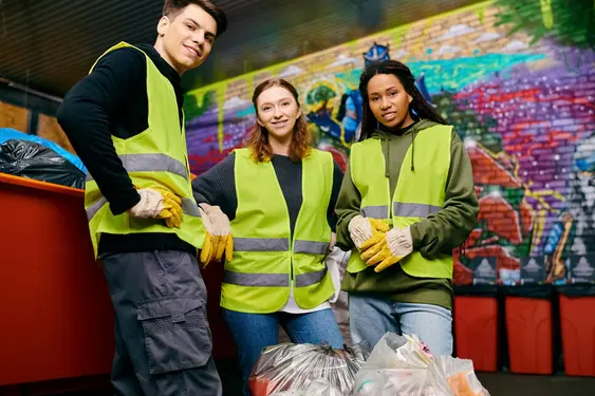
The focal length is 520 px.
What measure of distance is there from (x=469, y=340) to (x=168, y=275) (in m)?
3.89

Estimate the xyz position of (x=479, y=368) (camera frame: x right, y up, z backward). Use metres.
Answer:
(1.62, -1.51, -4.67)

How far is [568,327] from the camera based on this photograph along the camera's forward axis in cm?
442

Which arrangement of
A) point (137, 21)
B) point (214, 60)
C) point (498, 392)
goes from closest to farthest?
point (498, 392) → point (137, 21) → point (214, 60)

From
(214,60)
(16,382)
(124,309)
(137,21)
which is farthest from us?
(214,60)

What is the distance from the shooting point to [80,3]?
5205 mm

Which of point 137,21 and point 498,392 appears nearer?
point 498,392

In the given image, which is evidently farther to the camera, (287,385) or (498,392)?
(498,392)

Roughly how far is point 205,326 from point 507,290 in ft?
12.6

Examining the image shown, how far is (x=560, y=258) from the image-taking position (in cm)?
528

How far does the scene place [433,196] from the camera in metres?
1.79

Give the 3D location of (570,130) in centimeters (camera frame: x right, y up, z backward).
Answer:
(279, 69, -534)

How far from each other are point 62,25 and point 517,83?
193 inches

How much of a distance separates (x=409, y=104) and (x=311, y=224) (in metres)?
0.59

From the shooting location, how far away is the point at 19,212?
173cm

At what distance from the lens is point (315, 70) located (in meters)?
6.69

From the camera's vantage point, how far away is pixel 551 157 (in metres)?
5.41

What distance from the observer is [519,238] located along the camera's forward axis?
5.48m

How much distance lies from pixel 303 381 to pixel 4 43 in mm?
5882

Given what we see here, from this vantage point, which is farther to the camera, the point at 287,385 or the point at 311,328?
the point at 311,328

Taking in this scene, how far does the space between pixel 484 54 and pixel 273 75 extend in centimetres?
267

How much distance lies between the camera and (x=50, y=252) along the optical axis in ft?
5.96

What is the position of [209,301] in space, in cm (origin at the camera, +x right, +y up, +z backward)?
(-43, -50, -255)
